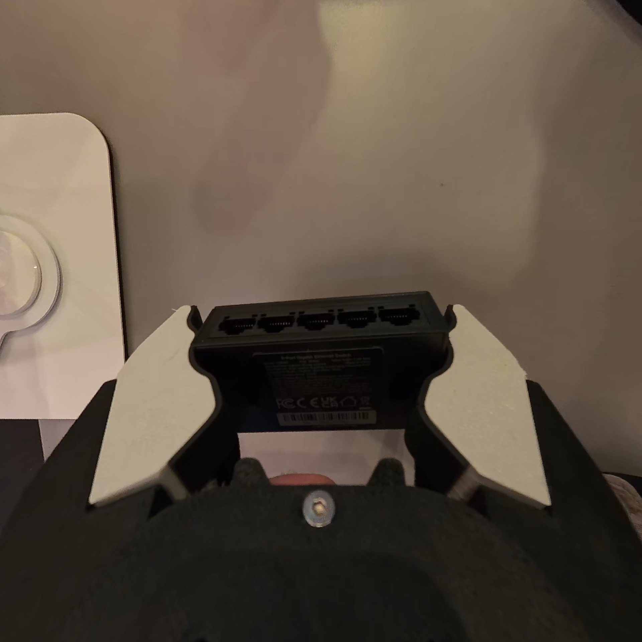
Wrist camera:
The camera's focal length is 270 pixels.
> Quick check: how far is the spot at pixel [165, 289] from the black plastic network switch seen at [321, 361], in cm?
Approximately 17.1 cm.
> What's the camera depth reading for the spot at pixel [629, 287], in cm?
Approximately 19.5 cm.
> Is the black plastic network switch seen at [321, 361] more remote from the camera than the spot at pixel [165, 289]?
Nope.
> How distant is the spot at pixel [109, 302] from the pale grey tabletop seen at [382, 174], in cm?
Approximately 22.5 cm.
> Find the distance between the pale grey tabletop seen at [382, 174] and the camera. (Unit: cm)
Approximately 19.4 cm.
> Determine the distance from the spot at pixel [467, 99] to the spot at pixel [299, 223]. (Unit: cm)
Approximately 14.4 cm.
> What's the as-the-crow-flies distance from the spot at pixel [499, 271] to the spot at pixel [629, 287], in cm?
Approximately 9.4 cm.
